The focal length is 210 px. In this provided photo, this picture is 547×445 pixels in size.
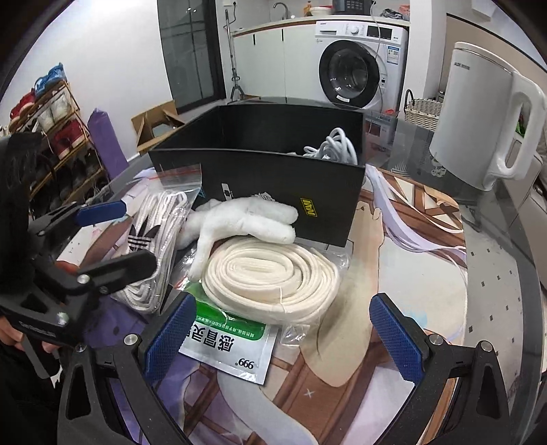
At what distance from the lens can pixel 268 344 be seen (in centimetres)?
11.7

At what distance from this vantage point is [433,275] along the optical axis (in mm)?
141

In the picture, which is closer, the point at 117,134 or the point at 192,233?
the point at 192,233

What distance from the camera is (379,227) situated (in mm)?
177

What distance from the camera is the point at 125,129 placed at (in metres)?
0.991

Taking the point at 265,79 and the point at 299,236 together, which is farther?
the point at 265,79

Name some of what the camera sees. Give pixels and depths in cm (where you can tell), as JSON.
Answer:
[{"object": "green-white sachet", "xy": [229, 339], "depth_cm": 11.8}, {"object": "bagged cream coiled strap", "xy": [270, 277], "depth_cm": 12.6}, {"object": "black box", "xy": [273, 171], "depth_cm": 13.1}, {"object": "white electric kettle", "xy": [478, 116]}]

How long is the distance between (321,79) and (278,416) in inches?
61.50

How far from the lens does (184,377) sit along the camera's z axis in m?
0.104

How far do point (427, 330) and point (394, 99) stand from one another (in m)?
1.301

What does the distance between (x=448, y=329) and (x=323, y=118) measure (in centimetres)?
22.7

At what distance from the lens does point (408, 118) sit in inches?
28.79

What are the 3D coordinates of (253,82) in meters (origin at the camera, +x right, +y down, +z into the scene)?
(-0.310, -1.605, 1.728)

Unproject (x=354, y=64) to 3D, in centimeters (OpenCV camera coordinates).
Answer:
(45.4, -110.7, 94.0)

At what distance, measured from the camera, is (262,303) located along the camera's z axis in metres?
0.112

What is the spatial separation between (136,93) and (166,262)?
60.43 inches

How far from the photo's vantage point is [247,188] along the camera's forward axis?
150 millimetres

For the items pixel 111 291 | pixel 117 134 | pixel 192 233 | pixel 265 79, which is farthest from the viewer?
pixel 265 79
